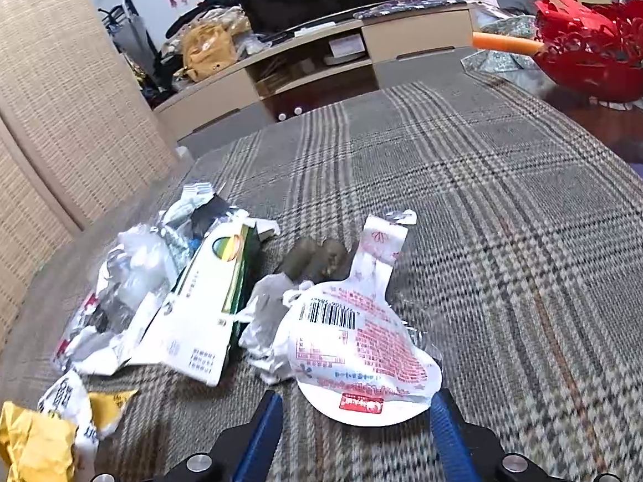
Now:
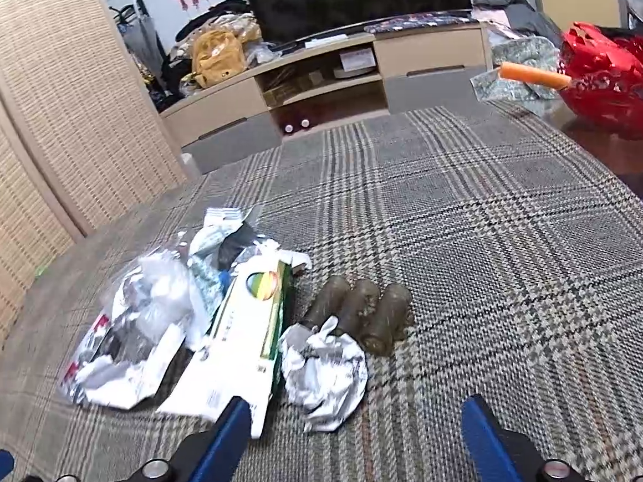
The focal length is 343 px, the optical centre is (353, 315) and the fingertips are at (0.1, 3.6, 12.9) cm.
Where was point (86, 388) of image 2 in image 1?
[75, 361]
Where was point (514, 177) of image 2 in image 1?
[482, 138]
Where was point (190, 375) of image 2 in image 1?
[154, 328]
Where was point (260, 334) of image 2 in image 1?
[222, 292]
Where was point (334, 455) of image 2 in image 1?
[286, 402]
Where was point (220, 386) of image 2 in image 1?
[181, 337]
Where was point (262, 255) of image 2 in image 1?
[231, 223]
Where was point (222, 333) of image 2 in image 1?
[186, 290]
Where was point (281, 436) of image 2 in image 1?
[239, 386]
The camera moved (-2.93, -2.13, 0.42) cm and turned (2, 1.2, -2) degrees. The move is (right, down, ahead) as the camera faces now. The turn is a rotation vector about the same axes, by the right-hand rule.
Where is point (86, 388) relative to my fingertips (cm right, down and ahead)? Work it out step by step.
Same point in image 1: (75, 361)
Lens distortion: too large to triangulate
Estimated depth: about 20.8 cm
Right of the camera: about -21.4 cm
Down from the camera: about 5.9 cm
From the fingertips = (right, down, depth) - fingertips = (-21.4, 5.9, 20.8) - (0.1, 3.6, 12.9) = (-21.5, 2.3, 7.9) cm
Between the fingers? no
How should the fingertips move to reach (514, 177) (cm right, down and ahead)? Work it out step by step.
Same point in image 1: (482, 138)
Lens distortion: too large to triangulate
Estimated depth: about 26.8 cm
Right of the camera: about 14.6 cm
Down from the camera: about -12.5 cm
From the fingertips = (right, down, depth) - fingertips = (14.6, -12.5, 26.8) - (0.1, 3.6, 12.9) = (14.5, -16.1, 13.9) cm
Between the fingers? no
